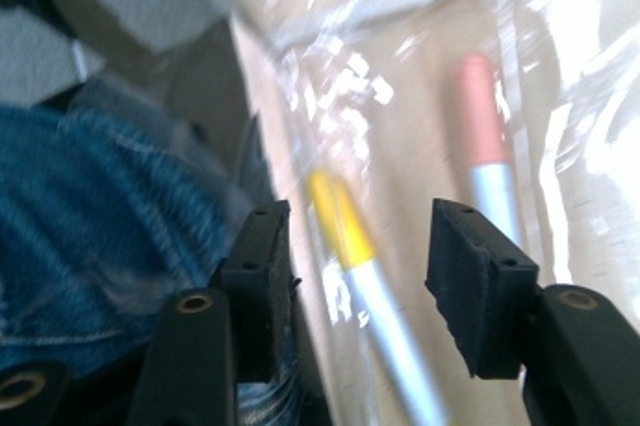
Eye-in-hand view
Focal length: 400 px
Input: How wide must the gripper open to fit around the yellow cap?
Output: 1.7 centimeters
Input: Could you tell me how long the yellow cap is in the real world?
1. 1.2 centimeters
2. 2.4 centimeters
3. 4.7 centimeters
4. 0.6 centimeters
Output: 3
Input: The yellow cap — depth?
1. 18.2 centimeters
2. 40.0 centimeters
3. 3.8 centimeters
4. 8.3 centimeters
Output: 1
